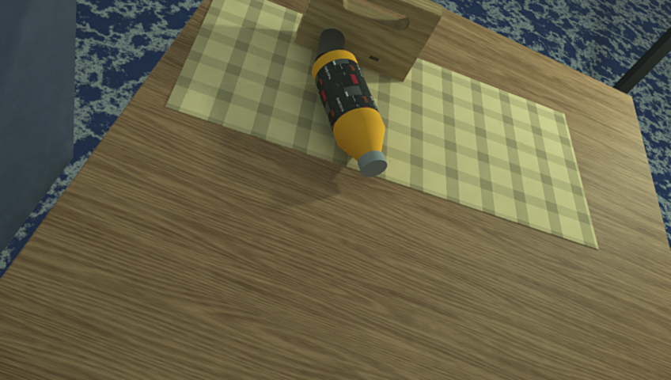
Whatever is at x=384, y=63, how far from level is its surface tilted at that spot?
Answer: 90 deg
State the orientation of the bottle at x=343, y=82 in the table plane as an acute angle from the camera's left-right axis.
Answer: 73 deg
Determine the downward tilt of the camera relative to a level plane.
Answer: 47 deg
